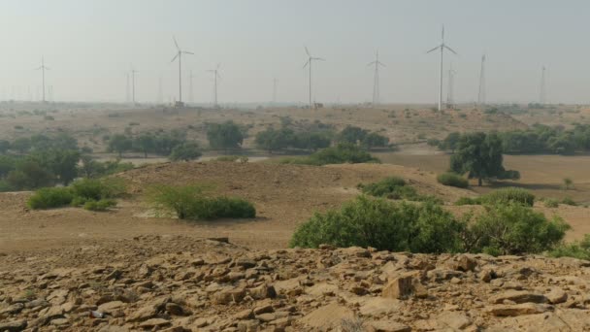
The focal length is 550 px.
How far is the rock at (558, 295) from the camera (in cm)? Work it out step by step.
Opposite edges: (545, 296), (568, 296)
Physical size: about 28.3 cm
Apparent size = 568 - 545 = 23 px
Depth = focal length * physical size / apparent size = 550 * 28.3 / 23 = 676.7 cm
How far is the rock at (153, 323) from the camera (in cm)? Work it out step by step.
Opposite edges: (139, 325), (170, 320)
Physical size: about 39.8 cm
Apparent size = sqrt((170 - 139)^2 + (325 - 320)^2) = 31 px
Depth = focal length * physical size / apparent size = 550 * 39.8 / 31 = 706.1 cm
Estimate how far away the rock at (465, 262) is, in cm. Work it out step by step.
Opposite edges: (456, 262), (477, 262)
Physical size: about 32.6 cm
Apparent size = 477 - 456 = 21 px
Depth = focal length * physical size / apparent size = 550 * 32.6 / 21 = 853.8 cm
